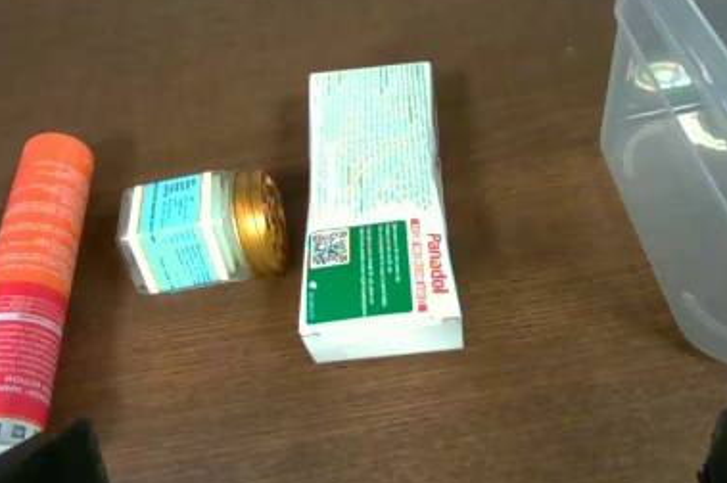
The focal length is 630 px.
As seen in the picture, which way should the gripper move horizontally to close the gap between itself and the small jar?
left
Is the small jar sitting left or right of the white-and-green carton near <380, 301> in the photo?
left
If the robot picked up the small jar and carried it over to the white-and-green carton near <380, 301>, would it move up or down in the image?
down
